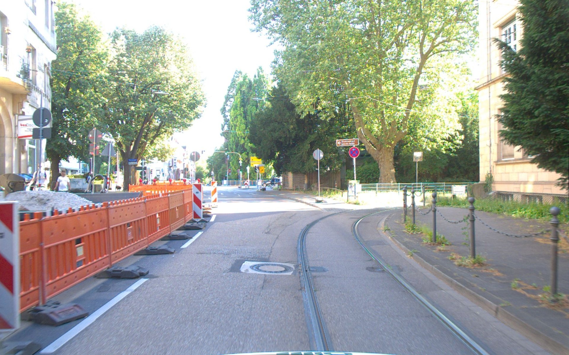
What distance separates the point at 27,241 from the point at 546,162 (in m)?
9.25

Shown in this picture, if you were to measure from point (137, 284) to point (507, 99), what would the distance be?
8.39 metres

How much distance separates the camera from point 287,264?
878 centimetres

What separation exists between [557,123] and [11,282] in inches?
363

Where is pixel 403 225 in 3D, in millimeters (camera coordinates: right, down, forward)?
(3431, 1472, 14370)

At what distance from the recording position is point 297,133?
44.1 metres

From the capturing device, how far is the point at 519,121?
9576 mm

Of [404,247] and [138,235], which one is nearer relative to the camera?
[138,235]

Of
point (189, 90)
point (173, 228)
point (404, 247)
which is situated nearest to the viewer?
point (404, 247)

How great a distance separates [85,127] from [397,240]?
114 ft

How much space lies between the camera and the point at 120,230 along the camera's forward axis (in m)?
8.02

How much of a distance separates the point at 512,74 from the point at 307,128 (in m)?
35.4

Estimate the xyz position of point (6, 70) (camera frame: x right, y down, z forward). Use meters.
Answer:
(-11.70, -4.10, 19.79)

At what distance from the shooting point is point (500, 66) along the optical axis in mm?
10361

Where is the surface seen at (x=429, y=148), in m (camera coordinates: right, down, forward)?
(11.70, -2.10, 39.80)

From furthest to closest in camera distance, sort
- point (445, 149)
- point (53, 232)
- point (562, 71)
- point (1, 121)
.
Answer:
point (445, 149) > point (1, 121) > point (562, 71) > point (53, 232)

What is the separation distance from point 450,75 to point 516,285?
31.7m

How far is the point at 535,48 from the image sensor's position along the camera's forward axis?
8997 millimetres

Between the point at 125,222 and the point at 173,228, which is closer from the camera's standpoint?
the point at 125,222

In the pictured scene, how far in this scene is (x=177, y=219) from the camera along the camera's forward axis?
12711mm

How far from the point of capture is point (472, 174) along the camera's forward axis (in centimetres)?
4160

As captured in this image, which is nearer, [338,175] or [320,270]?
[320,270]

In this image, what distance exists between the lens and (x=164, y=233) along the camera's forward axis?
36.7 ft
